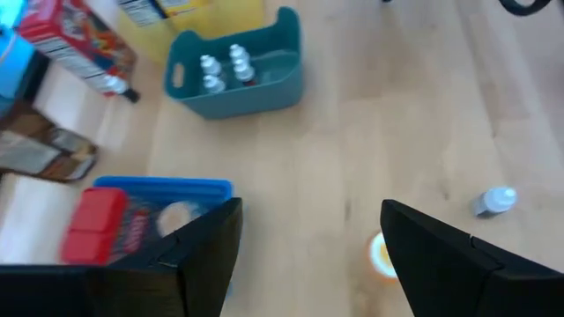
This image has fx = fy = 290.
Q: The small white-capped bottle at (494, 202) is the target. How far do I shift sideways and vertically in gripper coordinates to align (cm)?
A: right 14.7cm, then down 4.7cm
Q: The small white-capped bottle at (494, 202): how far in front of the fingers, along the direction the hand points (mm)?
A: 93mm
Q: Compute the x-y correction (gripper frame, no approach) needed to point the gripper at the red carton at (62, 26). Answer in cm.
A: left 26.2cm, then up 8.9cm
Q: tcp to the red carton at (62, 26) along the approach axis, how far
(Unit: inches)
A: 10.0in
